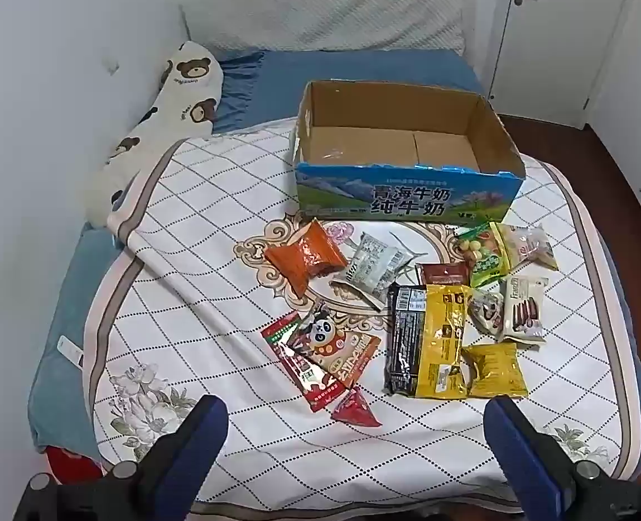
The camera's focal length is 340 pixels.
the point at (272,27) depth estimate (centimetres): 146.1
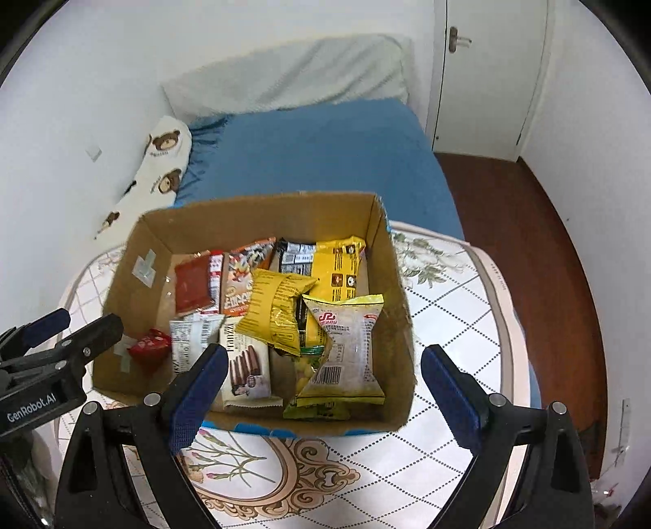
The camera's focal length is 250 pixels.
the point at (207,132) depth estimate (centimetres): 116.0
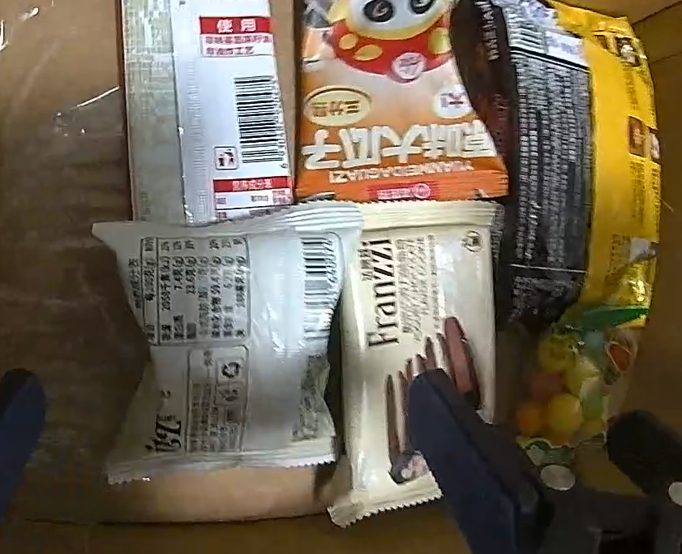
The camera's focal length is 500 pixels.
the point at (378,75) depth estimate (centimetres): 16.4
